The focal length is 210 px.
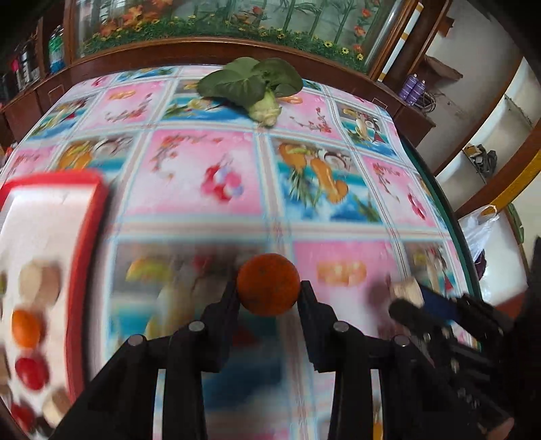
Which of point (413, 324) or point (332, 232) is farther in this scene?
point (332, 232)

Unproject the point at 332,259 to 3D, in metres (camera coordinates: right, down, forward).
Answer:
(0.057, 0.022, 0.173)

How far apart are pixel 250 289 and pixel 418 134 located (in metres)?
1.627

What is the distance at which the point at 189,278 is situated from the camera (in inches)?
5.36

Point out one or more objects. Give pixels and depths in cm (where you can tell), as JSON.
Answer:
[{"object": "orange tangerine", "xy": [268, 283], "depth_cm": 10.3}, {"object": "red-rimmed white tray", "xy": [86, 237]}, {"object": "leafy green vegetable", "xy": [252, 86], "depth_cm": 20.9}, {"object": "fruit-print tablecloth", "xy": [203, 169], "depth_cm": 18.6}]

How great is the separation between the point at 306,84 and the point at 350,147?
175mm

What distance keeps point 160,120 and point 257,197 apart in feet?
0.567

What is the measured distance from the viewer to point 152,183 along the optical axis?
0.165 meters

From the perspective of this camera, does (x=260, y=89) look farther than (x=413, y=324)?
Yes

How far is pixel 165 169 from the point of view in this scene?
0.577 feet

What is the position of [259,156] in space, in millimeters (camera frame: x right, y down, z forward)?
(-9, -83, 214)

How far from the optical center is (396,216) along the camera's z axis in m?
0.230

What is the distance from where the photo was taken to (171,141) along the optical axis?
196mm

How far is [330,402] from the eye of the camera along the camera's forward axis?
11.3 cm

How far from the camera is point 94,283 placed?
0.112m

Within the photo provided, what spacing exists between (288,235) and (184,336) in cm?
12.1

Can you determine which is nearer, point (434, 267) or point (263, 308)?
point (263, 308)

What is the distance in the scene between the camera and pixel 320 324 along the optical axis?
0.082 meters
